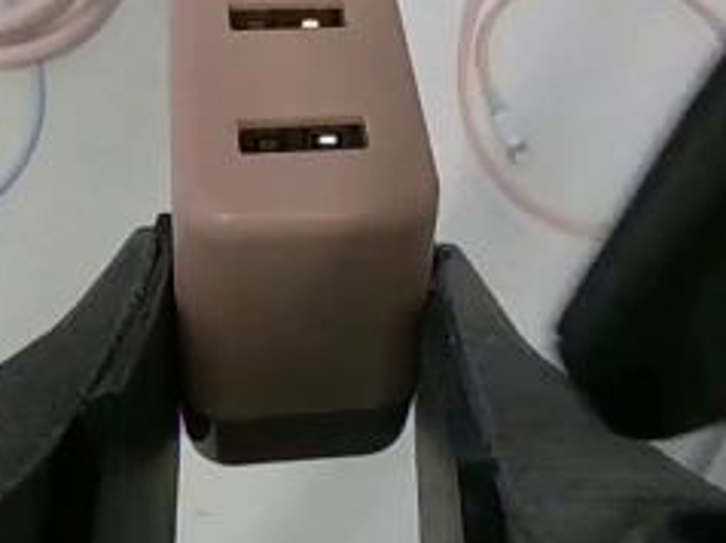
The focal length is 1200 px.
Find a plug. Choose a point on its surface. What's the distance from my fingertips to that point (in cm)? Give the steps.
Where the fingertips would meet: at (317, 265), depth ≈ 14.9 cm
Plug: at (303, 175), depth ≈ 11.4 cm
Ahead = object depth - fingertip depth = 11.4 - 14.9 = -3.5 cm
Right of the fingertips ≈ 0.0 cm
Down from the fingertips ≈ -1.3 cm
Total distance = sqrt(ahead^2 + right^2 + down^2) = sqrt((-3.5)^2 + 0.0^2 + (-1.3)^2) = 3.7 cm
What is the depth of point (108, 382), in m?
0.094
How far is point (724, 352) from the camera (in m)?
0.070
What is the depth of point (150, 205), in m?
0.418
